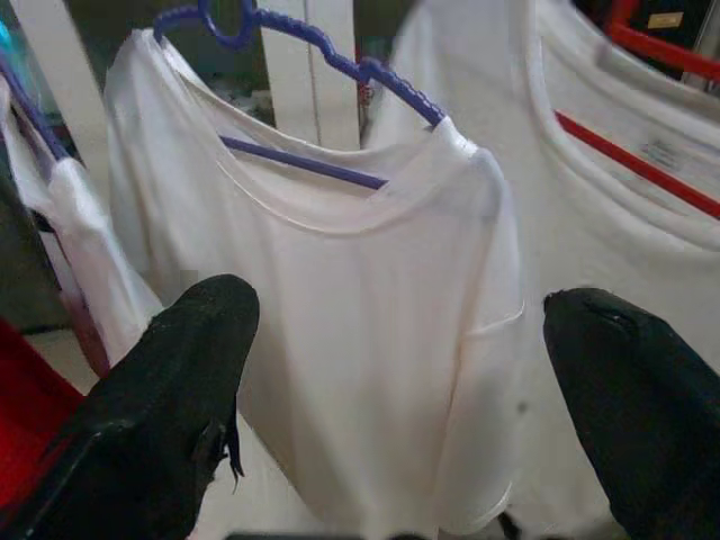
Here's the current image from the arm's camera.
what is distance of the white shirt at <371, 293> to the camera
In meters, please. Roughly 0.304 m.
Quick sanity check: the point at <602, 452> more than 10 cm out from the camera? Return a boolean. False
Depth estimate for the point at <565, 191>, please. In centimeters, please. Estimated at 33.7 cm.
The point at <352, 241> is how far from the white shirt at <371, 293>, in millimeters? Roughly 38 mm in a straight line.
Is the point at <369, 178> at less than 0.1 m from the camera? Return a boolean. False
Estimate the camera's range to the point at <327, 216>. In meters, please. Its depth is about 0.293 m.
